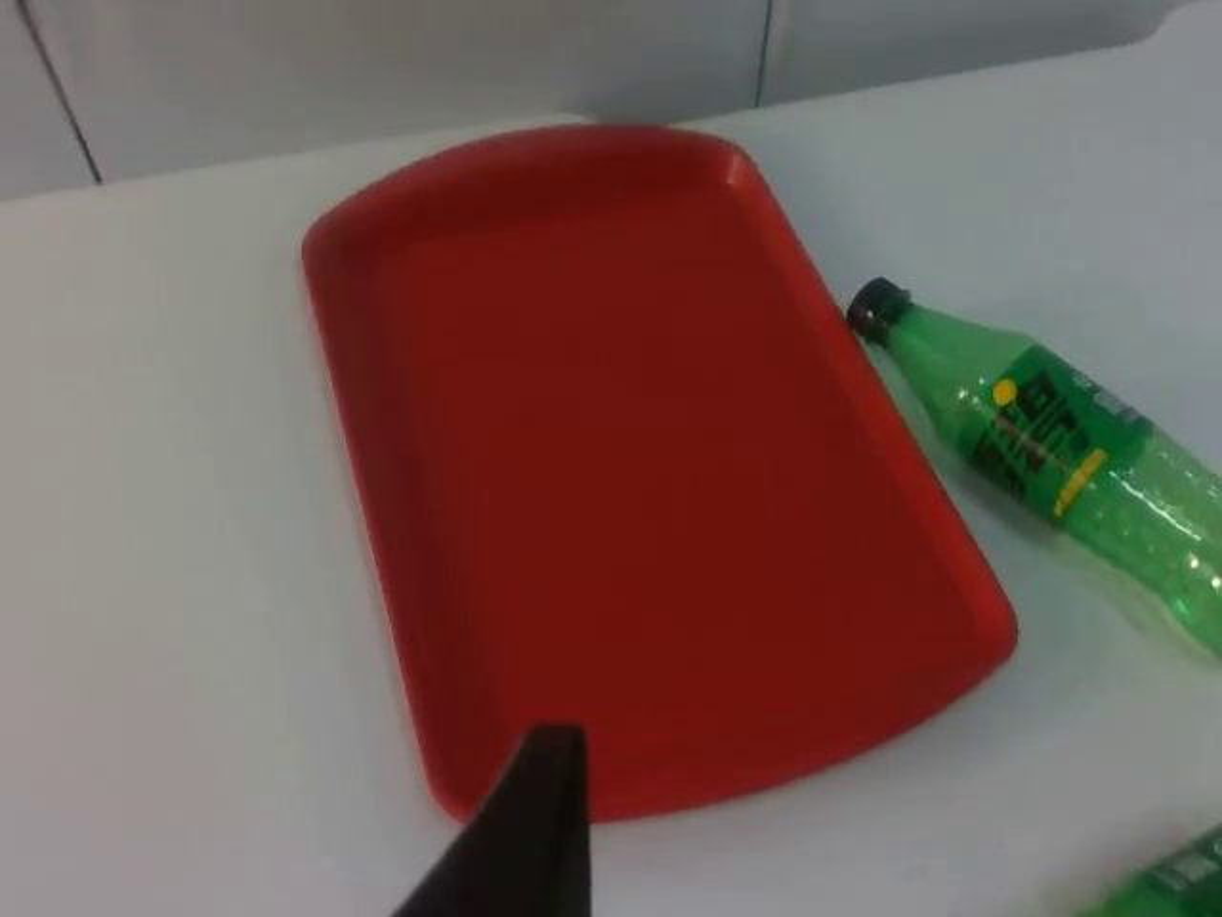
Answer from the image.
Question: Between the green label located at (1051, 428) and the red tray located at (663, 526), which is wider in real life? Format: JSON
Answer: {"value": "red tray"}

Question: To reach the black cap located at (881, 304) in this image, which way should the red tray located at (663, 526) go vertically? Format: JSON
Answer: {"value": "up"}

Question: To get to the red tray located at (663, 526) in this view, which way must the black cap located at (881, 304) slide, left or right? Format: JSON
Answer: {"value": "left"}

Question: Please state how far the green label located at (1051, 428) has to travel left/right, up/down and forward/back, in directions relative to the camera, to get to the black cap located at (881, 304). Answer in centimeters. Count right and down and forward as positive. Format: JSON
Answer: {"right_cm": -6.0, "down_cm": -6.3, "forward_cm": 6.0}

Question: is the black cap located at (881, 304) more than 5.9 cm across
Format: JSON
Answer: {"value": false}

